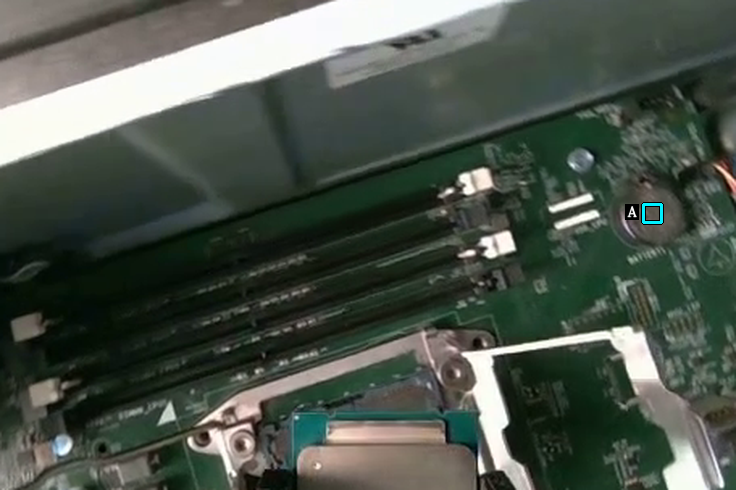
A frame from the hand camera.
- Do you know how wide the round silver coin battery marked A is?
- 0.9 in
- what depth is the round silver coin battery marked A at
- 8.1 in
